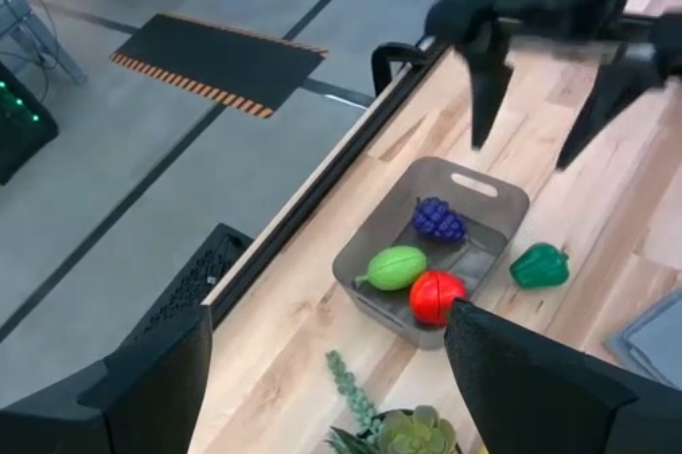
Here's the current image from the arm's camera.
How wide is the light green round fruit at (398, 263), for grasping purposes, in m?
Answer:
0.063 m
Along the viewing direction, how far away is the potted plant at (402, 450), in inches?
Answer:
14.5 in
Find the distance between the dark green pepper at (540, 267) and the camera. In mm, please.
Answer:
454 mm
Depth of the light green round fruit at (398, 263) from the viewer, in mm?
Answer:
493 mm
